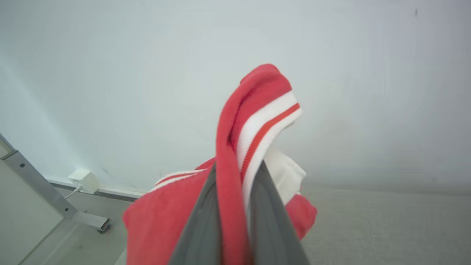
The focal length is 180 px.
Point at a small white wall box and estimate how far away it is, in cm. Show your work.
Location: (82, 177)
Edges: (75, 171), (95, 191)
Apparent span = sqrt((95 - 75)**2 + (191 - 171)**2) = 28 px
True span ~ 11.5 cm
Depth = focal length * true span / apparent span = 180 * 11.5 / 28 = 73.9 cm
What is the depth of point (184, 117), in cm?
43.8
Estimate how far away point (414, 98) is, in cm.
30.0
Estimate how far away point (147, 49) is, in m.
0.367
